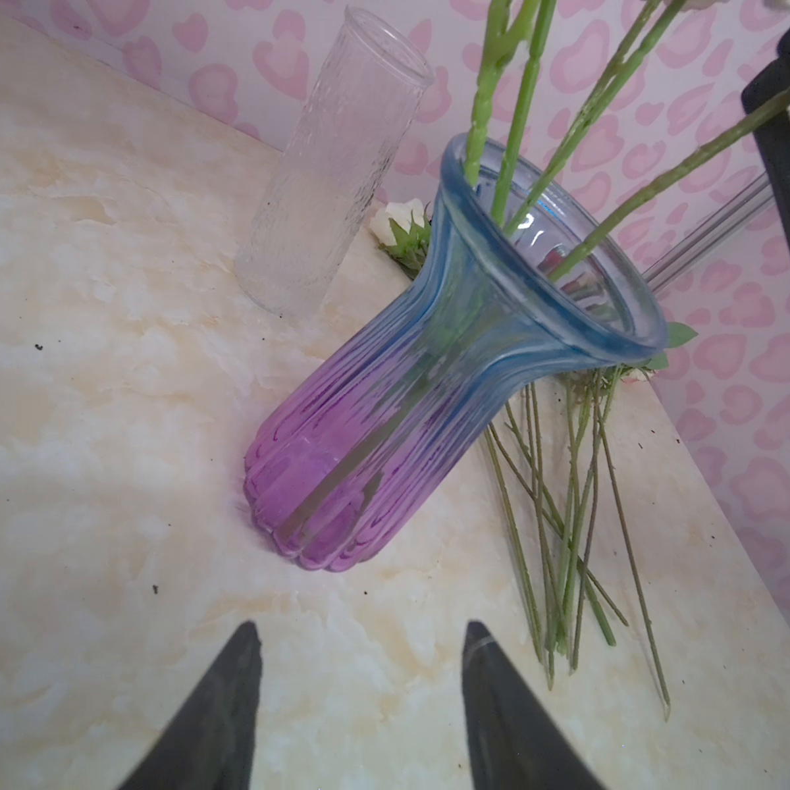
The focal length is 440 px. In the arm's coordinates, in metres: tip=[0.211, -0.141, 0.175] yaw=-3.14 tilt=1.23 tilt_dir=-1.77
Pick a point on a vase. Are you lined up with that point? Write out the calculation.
Vase: pixel (381, 421)
Where the gripper would land, going straight down: (169, 732)
Gap right in the picture ≈ 0.037 m
Gap up in the picture ≈ 0.098 m
Picture right, in the arm's axes = (cos(yaw), sin(yaw)) = (cos(-3.14), sin(-3.14)) = (-1.000, -0.002)
Picture up, in the arm's axes = (-sin(yaw), cos(yaw)) = (0.002, -1.000)
Move = gap right × picture right + gap up × picture up = 0.037 × (-1.000, -0.002) + 0.098 × (0.002, -1.000) = (-0.037, -0.098) m
Target = tip + move = (0.211, -0.141) + (-0.037, -0.098) = (0.174, -0.239) m
Length of the move = √((-0.037)² + (-0.098)²) = 0.105 m
Lined up (within 0.02 m)? 0.105 ≥ 0.02, so no
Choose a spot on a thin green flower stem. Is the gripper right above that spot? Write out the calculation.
Thin green flower stem: pixel (780, 100)
Where the gripper would land, going straight down: (169, 732)
Gap right in the picture ≈ 0.104 m
Gap up in the picture ≈ 0.152 m
Picture right, in the arm's axes = (cos(yaw), sin(yaw)) = (cos(-3.14), sin(-3.14)) = (-1.000, -0.002)
Picture up, in the arm's axes = (-sin(yaw), cos(yaw)) = (0.002, -1.000)
Move = gap right × picture right + gap up × picture up = 0.104 × (-1.000, -0.002) + 0.152 × (0.002, -1.000) = (-0.104, -0.152) m
Target = tip + move = (0.211, -0.141) + (-0.104, -0.152) = (0.107, -0.293) m
Length of the move = √((-0.104)² + (-0.152)²) = 0.184 m
Lined up (within 0.02 m)? 0.184 ≥ 0.02, so no
